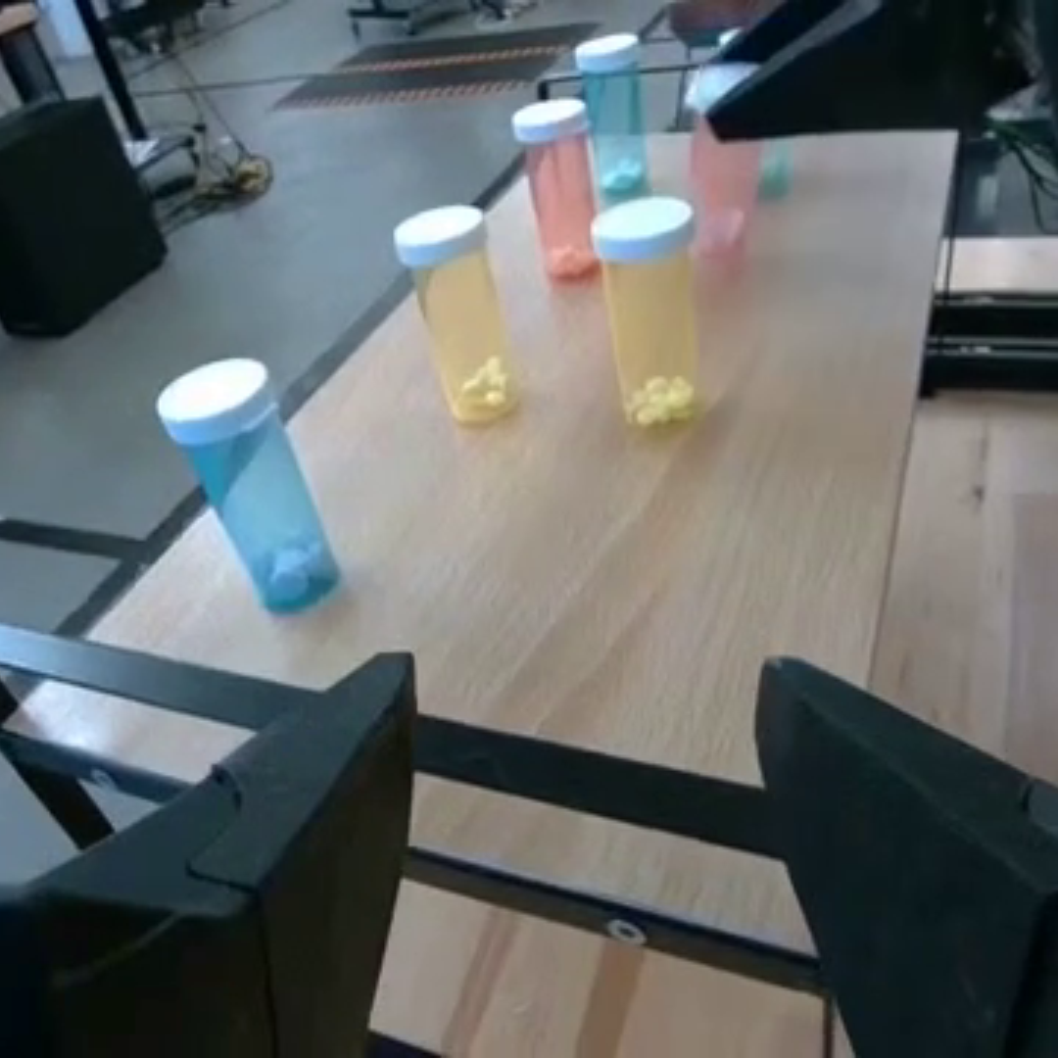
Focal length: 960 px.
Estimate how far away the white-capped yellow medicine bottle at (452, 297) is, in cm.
28.3
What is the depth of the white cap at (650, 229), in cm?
24.0
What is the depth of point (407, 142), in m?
3.631
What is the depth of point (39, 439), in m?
2.373
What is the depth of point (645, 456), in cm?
26.6
